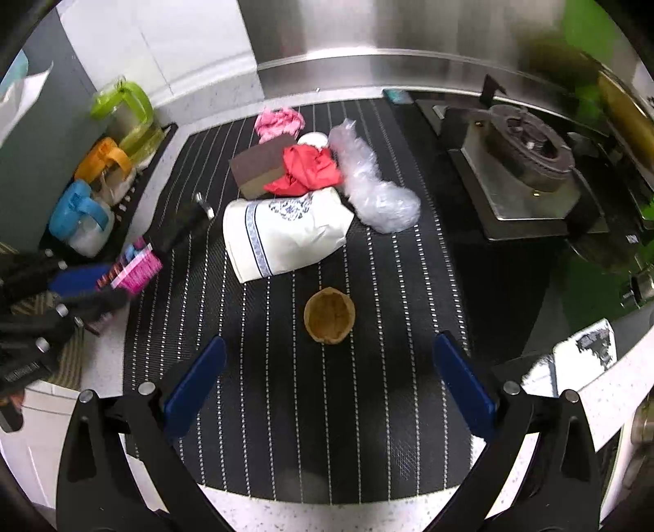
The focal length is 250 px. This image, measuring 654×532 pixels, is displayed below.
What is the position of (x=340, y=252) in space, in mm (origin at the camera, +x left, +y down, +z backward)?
(-10, -10, -196)

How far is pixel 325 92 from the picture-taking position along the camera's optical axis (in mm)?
319

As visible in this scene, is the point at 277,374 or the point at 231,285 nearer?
the point at 277,374

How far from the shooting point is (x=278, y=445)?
0.459ft

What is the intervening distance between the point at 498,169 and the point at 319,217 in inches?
7.75

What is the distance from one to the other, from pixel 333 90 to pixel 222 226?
276mm

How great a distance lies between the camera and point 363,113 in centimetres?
27.8

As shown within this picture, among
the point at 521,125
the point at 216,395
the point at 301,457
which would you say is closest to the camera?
the point at 301,457

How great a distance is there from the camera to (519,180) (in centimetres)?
19.4

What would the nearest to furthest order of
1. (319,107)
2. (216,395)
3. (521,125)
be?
(216,395) → (521,125) → (319,107)

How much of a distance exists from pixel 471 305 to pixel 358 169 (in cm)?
13.0

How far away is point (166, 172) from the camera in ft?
0.935

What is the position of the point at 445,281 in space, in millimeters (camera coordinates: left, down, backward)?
(-89, 12, -176)

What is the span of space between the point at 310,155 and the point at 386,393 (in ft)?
0.601

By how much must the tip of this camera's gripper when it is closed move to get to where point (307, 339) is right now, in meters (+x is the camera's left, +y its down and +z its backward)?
(0.015, 0.015, -0.041)

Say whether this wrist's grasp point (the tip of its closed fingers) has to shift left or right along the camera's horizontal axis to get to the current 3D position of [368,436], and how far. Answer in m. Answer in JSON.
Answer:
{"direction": "right", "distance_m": 0.026}

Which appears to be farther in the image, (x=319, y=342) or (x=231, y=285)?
(x=231, y=285)

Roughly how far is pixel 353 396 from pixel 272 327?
0.250 ft

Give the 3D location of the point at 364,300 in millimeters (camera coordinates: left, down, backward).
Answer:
(-27, 25, -178)

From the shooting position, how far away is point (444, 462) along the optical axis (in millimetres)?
120

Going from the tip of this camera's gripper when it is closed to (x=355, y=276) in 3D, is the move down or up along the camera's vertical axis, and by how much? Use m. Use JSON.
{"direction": "up", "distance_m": 0.028}

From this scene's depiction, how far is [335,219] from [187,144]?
29.6 centimetres

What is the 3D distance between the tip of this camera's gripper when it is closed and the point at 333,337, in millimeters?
24

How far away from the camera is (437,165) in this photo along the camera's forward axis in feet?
0.727

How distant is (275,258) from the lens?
177mm

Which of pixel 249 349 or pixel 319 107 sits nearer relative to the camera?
pixel 249 349

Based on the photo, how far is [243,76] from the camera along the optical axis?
28.6 centimetres
